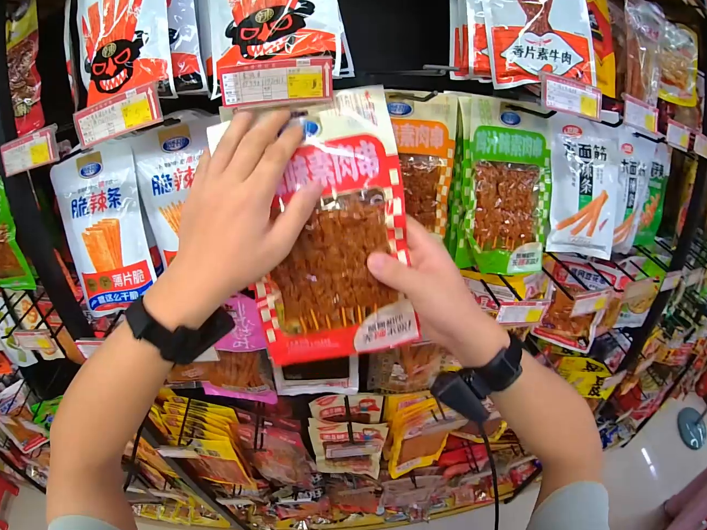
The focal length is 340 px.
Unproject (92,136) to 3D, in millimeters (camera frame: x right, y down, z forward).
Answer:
(-247, -130, 234)

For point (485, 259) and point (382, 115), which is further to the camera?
point (485, 259)

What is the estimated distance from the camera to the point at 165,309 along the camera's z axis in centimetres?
22.9

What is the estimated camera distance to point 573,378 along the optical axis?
716 millimetres

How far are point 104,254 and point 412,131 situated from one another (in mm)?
478

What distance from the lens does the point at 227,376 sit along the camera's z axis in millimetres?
597

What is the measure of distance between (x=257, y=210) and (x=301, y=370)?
49.0cm

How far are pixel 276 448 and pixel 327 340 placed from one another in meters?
0.470

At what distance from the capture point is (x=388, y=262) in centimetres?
30.9

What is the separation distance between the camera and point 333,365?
2.176 ft

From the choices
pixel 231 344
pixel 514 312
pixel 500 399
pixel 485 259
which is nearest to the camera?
pixel 500 399

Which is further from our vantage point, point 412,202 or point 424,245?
point 412,202

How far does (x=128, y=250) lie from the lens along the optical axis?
1.305 ft

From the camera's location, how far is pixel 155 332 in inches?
8.84

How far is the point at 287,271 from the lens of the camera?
311 mm

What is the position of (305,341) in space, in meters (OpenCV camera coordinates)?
(-0.050, 0.081, 0.347)

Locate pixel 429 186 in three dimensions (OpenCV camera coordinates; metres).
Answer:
(0.113, -0.116, 0.480)

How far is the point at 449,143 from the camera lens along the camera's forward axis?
43.9 centimetres

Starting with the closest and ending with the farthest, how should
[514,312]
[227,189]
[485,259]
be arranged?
1. [227,189]
2. [514,312]
3. [485,259]

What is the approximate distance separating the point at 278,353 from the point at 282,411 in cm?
52.6

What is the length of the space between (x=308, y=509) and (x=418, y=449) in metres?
0.433

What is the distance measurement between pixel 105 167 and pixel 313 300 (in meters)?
0.350

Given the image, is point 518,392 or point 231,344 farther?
point 231,344
